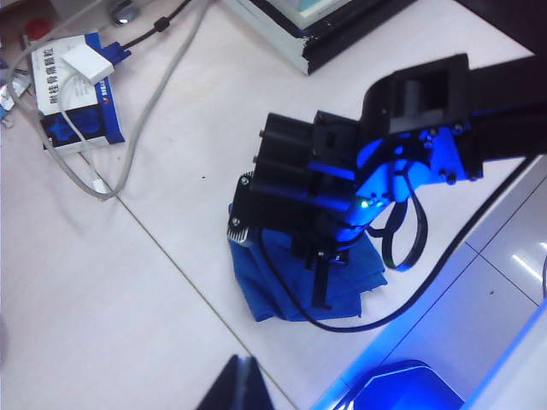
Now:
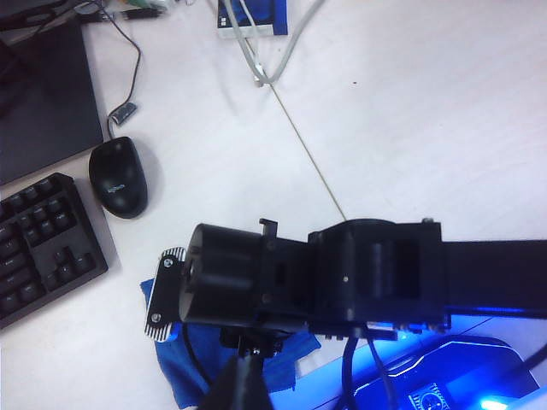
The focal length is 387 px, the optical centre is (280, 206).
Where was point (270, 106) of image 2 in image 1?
[119, 218]
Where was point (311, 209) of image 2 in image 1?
[185, 320]
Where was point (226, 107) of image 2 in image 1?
[70, 230]
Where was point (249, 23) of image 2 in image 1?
[78, 139]
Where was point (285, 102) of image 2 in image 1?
[136, 211]
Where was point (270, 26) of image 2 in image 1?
[102, 138]
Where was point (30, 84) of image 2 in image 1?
out of view
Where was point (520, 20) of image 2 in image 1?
[336, 93]
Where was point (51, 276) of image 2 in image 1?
out of view
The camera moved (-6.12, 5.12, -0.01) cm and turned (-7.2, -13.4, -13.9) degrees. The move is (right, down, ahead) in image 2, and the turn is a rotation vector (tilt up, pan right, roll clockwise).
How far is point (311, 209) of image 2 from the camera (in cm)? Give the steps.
Match in image 1: (185, 320)
Lens distortion: small
With the camera's turn undone = (185, 320) rotated by (7.2, 13.4, 13.9) degrees = (261, 252)
Shift in x = 261 - 311 = -50 px
Pixels from centre = 261 - 280 = -19 px
Depth = (focal length × move right - pixels from centre × move ahead) / shift = (387 × (-6.12) - (-19) × (-0.01)) / (-50) = (-2368.44 - 0.19) / (-50) = -2368.63 / (-50) = 47.4 cm
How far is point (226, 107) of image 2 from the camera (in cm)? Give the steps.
Match in image 1: (70, 230)
Lens distortion: small
With the camera's turn undone = (70, 230) rotated by (7.2, 13.4, 13.9) degrees = (180, 145)
Shift in x = 180 - 226 = -46 px
Pixels from centre = 180 - 280 = -100 px
Depth = (focal length × move right - pixels from centre × move ahead) / shift = (387 × (-6.12) - (-100) × (-0.01)) / (-46) = (-2368.44 - 1) / (-46) = -2369.44 / (-46) = 51.5 cm
